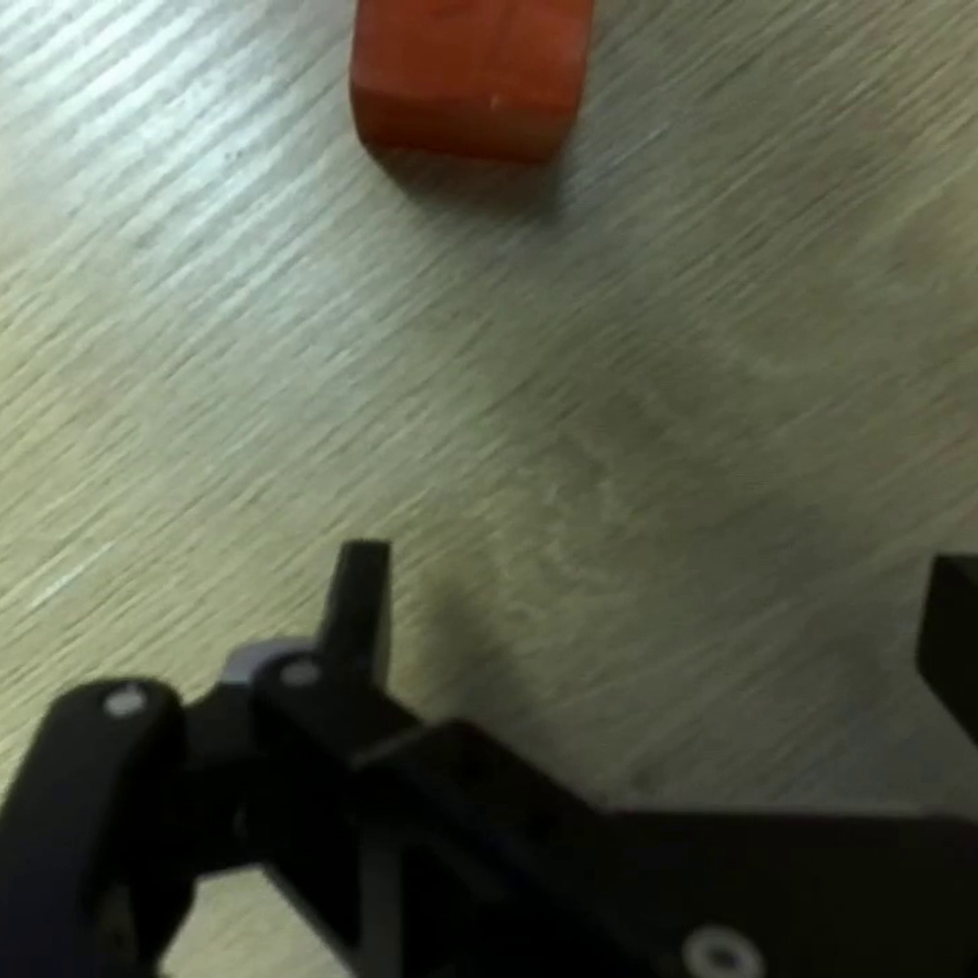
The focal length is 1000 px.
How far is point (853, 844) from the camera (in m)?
0.092
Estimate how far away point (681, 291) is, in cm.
20.7
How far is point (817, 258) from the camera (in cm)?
20.7
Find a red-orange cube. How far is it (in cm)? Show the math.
Pixel: (470, 65)
Opposite edges: (351, 81), (583, 81)
Size in the image = 583 − 351 = 232 px
True size ≈ 3.9 cm
Depth = focal length × true size ÷ size in the image = 1000 × 3.9 ÷ 232 = 16.8 cm
